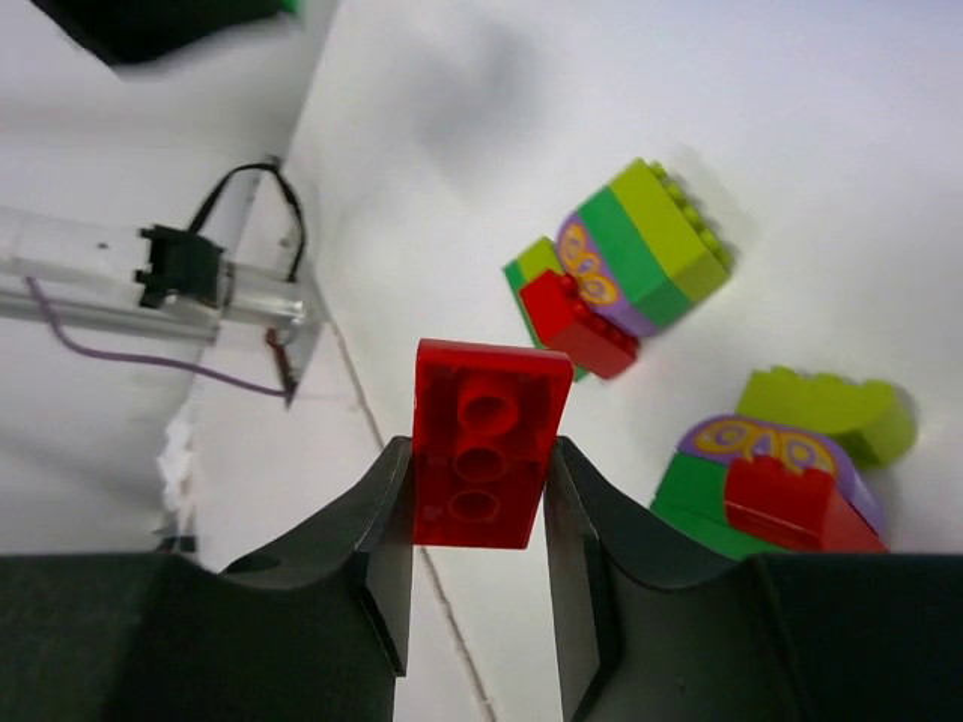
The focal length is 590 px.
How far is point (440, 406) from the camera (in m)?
0.13
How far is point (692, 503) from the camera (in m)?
0.21
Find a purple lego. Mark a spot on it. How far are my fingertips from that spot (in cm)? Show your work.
Where the fingertips would meet: pixel (481, 454), depth ≈ 14.9 cm
Purple lego: pixel (580, 256), depth ≈ 27.6 cm
Forward = object depth - fingertip depth = 27.6 - 14.9 = 12.7 cm
Right of the fingertips ≈ 4.4 cm
Down from the fingertips ≈ -7.4 cm
Distance = sqrt(forward^2 + right^2 + down^2) = sqrt(12.7^2 + 4.4^2 + (-7.4)^2) = 15.3 cm
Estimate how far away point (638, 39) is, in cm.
32.0
